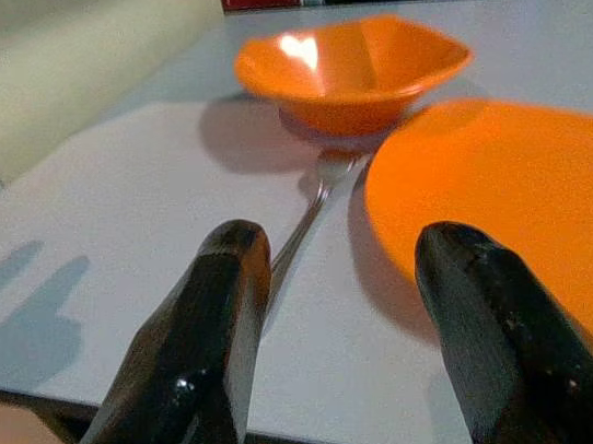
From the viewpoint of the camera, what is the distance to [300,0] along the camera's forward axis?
0.77 m

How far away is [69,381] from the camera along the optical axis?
0.21 m

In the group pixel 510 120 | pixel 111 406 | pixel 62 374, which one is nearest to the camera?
pixel 111 406

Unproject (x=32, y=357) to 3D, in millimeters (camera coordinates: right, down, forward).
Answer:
(-128, 65, 221)

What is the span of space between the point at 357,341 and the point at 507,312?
0.14 metres

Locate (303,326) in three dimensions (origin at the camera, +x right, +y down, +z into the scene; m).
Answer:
(0.004, 0.049, 0.209)

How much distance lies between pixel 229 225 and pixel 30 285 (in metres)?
0.22

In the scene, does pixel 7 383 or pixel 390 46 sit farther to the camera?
pixel 390 46

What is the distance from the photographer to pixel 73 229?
303 mm

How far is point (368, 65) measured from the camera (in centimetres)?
39.9

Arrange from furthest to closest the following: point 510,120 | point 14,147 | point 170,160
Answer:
point 14,147
point 170,160
point 510,120

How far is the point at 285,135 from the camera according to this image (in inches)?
14.15

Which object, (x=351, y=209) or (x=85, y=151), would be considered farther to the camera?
(x=85, y=151)

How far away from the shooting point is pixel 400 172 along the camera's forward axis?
0.28 metres

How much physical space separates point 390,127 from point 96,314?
23.8 cm

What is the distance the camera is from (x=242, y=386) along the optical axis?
7.2 cm

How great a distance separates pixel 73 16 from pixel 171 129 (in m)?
0.22

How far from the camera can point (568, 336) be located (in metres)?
0.06

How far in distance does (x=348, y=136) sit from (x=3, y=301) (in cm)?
24.7

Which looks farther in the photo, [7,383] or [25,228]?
[25,228]

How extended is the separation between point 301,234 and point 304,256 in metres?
0.02

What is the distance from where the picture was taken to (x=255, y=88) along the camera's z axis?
0.32 m

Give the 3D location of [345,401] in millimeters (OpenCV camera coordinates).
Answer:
(20, 72, 179)
